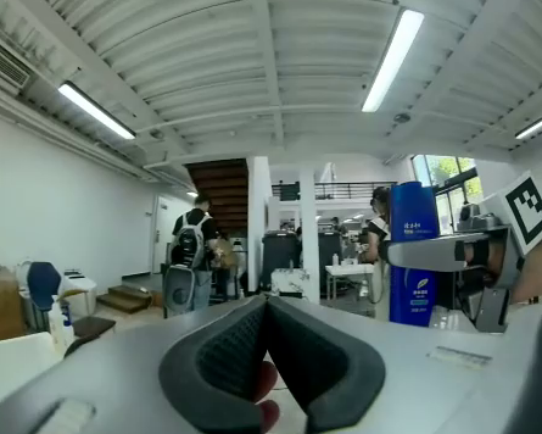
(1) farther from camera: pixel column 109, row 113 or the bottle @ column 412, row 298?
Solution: Pixel column 109, row 113, by depth.
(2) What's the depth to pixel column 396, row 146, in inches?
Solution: The camera is 105.8 inches from pixel column 396, row 146.
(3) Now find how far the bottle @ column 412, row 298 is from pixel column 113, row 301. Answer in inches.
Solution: Roughly 152.7 inches.
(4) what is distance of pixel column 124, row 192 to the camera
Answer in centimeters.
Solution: Close to 333.1 centimeters.
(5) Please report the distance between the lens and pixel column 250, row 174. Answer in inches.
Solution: Estimated at 126.9 inches.
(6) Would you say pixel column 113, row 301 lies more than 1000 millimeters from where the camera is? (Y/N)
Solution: Y.
